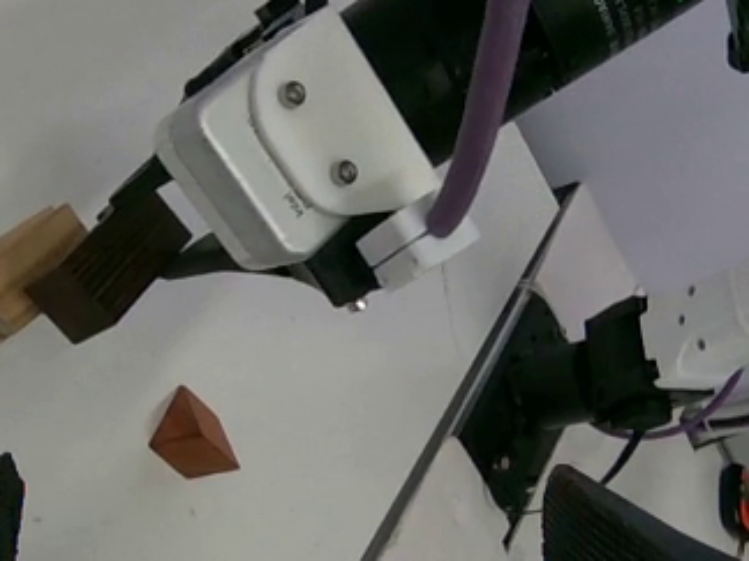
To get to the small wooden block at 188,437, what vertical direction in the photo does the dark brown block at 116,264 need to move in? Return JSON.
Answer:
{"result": "down"}
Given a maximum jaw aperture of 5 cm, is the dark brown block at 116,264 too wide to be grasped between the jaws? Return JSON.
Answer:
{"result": false}
